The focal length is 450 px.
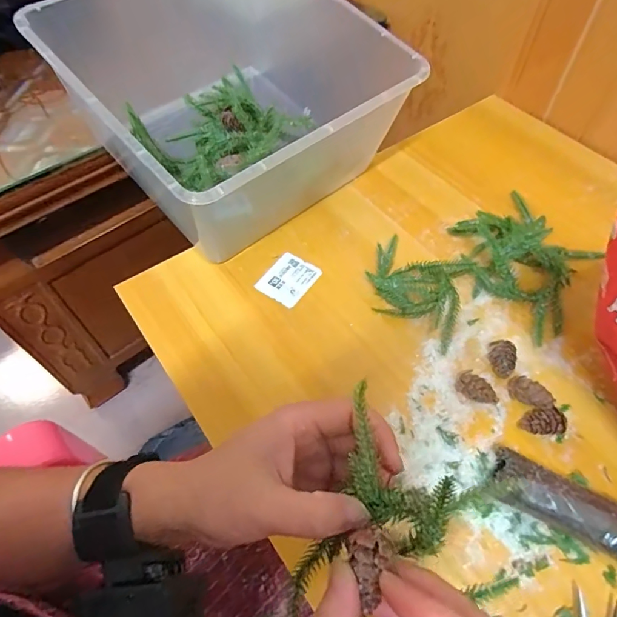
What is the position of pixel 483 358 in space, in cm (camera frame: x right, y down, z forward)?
(16.5, 4.7, 41.8)

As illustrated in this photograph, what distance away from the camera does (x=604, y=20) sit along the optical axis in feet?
1.734

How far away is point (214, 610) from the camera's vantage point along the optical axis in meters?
0.376

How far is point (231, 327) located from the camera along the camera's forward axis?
1.428 feet

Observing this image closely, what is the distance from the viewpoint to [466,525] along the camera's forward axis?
1.106ft

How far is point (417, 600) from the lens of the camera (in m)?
0.172

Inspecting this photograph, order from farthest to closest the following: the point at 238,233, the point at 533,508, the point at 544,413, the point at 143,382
the point at 143,382
the point at 238,233
the point at 544,413
the point at 533,508

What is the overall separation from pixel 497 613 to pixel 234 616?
8.47 inches

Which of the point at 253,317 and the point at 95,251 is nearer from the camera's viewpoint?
the point at 253,317

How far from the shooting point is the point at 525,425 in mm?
374

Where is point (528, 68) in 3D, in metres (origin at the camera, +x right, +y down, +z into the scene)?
(0.307, -0.335, 0.623)

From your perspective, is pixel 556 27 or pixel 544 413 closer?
pixel 544 413

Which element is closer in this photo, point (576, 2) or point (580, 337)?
point (580, 337)

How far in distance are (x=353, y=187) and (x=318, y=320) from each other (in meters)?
0.200

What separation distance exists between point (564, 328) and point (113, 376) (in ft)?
2.642

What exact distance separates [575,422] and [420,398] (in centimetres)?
13.2

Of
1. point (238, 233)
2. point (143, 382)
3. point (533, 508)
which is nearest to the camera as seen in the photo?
point (533, 508)

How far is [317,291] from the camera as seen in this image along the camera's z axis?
0.464 m

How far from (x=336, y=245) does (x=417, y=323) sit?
0.131 meters

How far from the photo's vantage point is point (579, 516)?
31.9 centimetres

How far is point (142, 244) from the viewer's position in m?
0.727

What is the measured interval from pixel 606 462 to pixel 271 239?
14.94 inches

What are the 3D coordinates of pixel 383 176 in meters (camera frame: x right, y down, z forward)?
(0.096, -0.169, 0.568)
